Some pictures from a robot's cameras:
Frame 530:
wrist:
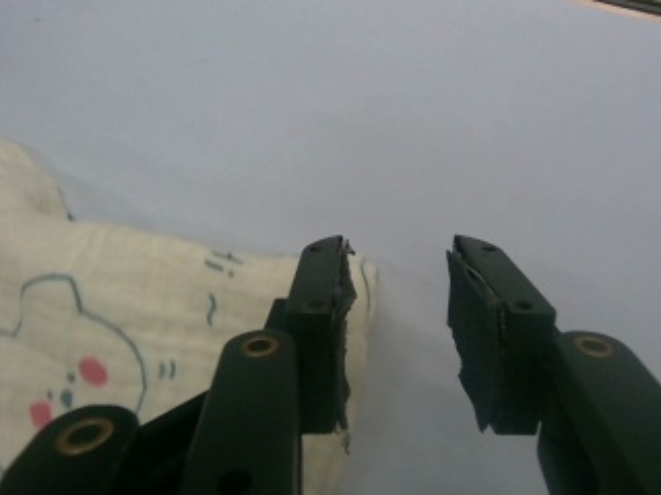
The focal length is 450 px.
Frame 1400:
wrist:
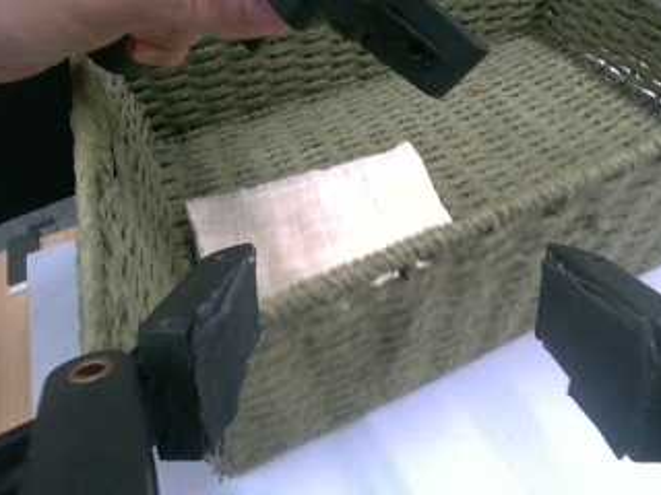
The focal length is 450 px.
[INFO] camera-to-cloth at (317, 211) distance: 0.265 m
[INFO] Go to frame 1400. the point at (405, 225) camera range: 0.253 m
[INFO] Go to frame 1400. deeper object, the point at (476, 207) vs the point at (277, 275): The point at (476, 207)
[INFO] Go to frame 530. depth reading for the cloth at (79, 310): 0.141 m
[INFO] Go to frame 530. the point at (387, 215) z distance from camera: 0.159 m
